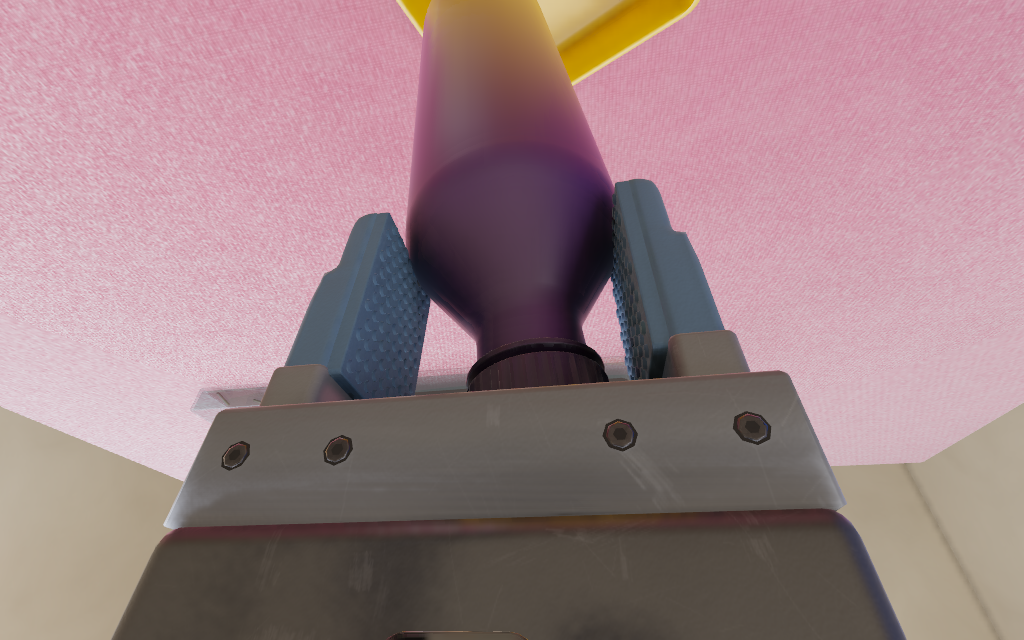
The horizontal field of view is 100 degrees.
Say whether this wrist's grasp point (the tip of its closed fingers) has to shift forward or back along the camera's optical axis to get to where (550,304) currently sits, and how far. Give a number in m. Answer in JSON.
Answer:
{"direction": "back", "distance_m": 0.026}

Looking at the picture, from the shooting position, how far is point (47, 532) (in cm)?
172.1

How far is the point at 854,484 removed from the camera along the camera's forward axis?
2398mm

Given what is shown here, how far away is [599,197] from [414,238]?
0.052 meters

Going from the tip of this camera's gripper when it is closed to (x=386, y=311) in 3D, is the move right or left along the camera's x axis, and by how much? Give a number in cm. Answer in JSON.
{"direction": "left", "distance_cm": 3.1}

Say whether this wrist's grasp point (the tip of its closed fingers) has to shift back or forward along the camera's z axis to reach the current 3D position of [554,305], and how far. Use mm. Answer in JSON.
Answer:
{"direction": "back", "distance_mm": 25}

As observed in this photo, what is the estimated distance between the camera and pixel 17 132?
44.6cm

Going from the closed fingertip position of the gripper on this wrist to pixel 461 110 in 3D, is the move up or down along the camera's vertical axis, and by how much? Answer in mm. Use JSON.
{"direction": "up", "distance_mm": 40}

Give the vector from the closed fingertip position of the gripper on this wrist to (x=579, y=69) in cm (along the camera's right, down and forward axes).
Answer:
(5.3, -17.4, 20.8)

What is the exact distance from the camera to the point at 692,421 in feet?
0.201

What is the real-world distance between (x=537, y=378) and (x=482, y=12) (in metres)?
0.161

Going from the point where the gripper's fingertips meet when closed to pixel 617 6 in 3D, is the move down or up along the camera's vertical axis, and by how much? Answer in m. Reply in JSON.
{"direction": "up", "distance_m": 0.232}

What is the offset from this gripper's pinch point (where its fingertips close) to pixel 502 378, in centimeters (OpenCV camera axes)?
(-0.1, 3.3, -4.0)

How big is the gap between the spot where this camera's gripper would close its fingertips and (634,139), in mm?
378

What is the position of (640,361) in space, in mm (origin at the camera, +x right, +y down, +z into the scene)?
(28, 9, 94)

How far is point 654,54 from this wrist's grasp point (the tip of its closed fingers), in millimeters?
354

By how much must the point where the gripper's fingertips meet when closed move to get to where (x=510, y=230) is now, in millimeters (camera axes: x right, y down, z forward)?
(0, -1, -24)

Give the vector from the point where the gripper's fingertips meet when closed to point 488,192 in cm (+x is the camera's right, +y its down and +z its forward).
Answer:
(-0.5, -1.0, -2.2)

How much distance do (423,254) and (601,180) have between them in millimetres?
53

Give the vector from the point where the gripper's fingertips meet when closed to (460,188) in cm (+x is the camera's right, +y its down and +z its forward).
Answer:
(-1.2, -1.2, -2.0)
